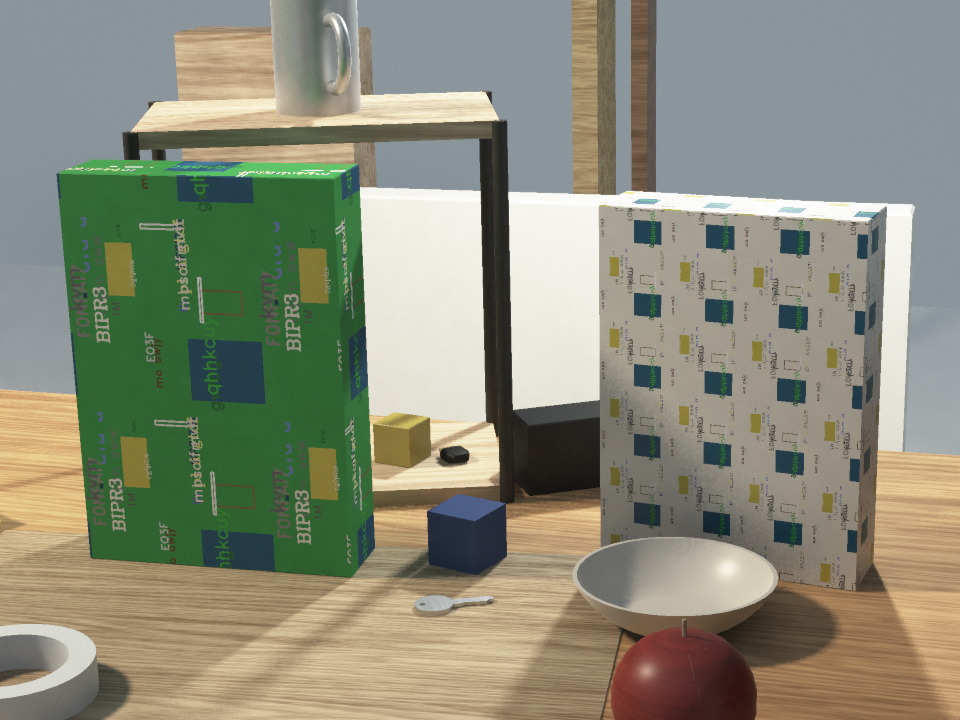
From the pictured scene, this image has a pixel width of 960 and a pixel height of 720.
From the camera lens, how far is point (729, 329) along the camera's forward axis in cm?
124.5

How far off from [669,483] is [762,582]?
114mm

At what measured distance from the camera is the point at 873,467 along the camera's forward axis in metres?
1.275

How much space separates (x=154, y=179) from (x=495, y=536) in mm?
352

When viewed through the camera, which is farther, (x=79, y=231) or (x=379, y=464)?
(x=379, y=464)

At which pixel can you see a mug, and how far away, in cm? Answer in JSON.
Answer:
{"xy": [315, 57], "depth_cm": 139.4}

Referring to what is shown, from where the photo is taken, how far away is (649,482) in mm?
1300

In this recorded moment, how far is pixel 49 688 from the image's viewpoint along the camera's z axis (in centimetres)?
108.5

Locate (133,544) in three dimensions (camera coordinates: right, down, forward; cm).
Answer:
(-25.6, 13.6, 133.5)

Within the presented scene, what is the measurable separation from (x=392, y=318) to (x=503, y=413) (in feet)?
3.916

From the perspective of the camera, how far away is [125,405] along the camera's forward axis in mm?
1305

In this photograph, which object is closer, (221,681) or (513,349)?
(221,681)

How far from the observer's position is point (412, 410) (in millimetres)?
2632

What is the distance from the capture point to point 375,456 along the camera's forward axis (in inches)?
59.14

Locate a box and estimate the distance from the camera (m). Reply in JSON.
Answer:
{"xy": [743, 376], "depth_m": 1.250}

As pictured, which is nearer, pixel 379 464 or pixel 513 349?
pixel 379 464

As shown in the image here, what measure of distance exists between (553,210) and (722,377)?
1.253 m

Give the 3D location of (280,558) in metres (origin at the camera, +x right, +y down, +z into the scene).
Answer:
(-0.144, 0.144, 1.309)

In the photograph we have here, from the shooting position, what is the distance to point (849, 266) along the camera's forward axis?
119.8cm
